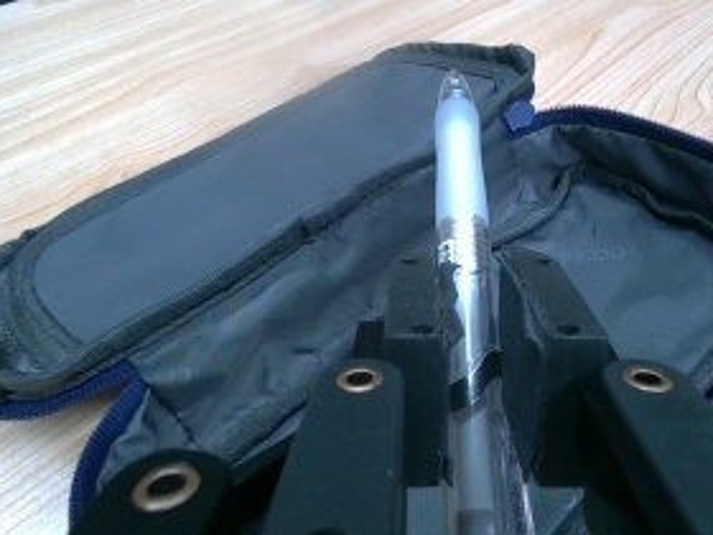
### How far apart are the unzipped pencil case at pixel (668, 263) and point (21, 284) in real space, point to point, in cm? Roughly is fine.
22

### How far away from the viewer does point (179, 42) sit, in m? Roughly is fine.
0.31

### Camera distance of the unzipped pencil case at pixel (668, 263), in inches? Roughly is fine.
7

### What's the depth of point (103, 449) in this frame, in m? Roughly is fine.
0.15

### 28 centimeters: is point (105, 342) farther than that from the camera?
no

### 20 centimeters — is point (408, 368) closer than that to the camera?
yes

